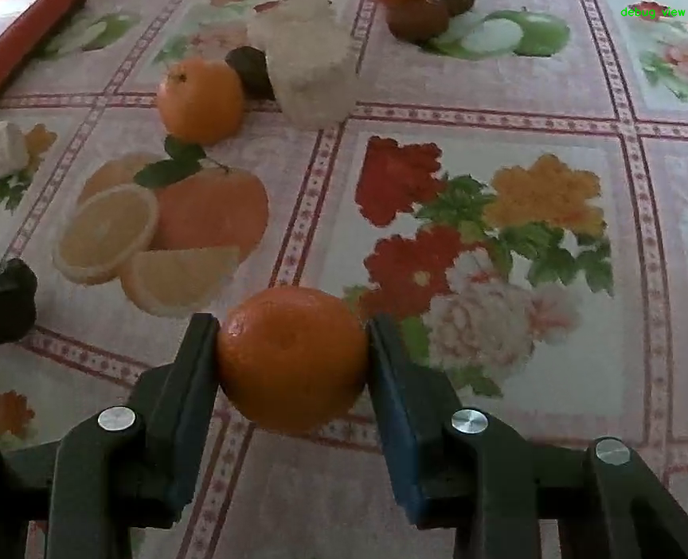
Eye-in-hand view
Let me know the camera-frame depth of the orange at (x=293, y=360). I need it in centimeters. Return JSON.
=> {"value_cm": 10.4}
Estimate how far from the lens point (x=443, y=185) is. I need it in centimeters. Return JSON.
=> {"value_cm": 17.0}
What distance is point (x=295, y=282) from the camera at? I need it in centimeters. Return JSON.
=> {"value_cm": 15.9}
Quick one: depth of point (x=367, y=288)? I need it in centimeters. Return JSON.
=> {"value_cm": 15.5}
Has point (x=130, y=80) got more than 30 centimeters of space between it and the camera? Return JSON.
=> {"value": false}
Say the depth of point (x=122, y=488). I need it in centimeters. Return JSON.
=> {"value_cm": 6.8}
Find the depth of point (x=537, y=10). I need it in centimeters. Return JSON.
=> {"value_cm": 21.1}
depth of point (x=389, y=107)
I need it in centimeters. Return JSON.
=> {"value_cm": 19.1}
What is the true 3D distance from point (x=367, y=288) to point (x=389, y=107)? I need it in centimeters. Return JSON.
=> {"value_cm": 8.2}
